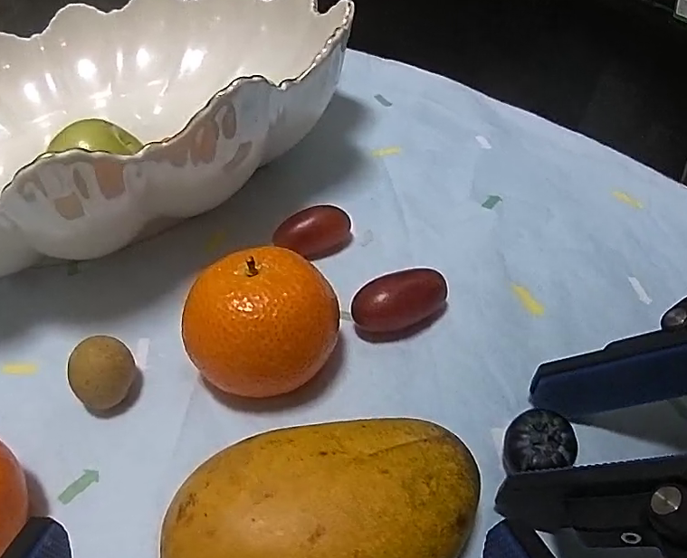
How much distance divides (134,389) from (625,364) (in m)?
0.147

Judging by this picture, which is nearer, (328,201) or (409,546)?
(409,546)

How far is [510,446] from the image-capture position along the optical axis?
13.8 centimetres

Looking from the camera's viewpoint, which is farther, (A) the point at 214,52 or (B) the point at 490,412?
(A) the point at 214,52

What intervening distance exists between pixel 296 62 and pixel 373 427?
0.228 meters

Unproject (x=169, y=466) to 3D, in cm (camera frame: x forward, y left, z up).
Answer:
(14.5, 4.9, -5.2)

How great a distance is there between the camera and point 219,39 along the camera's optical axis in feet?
1.093

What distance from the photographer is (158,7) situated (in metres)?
0.343

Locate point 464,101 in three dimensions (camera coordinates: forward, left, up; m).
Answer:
(0.307, -0.071, 0.104)

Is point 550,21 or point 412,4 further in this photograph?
point 412,4

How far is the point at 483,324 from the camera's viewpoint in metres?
0.184

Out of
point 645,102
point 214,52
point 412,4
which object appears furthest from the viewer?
point 412,4

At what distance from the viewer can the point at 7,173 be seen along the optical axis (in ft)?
0.918

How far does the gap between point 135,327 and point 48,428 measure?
4.8 centimetres

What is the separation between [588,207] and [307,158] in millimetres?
134

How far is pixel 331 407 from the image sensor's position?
6.30 inches

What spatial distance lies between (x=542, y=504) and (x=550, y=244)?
0.401ft

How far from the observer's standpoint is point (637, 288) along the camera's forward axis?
7.72 inches

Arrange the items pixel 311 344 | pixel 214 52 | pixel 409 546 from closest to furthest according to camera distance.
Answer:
pixel 409 546 → pixel 311 344 → pixel 214 52

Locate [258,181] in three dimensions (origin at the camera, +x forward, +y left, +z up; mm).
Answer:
(255, 39, 46)

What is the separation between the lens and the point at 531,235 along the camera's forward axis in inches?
8.62

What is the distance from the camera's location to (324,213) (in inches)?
8.30

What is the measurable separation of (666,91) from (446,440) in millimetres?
524
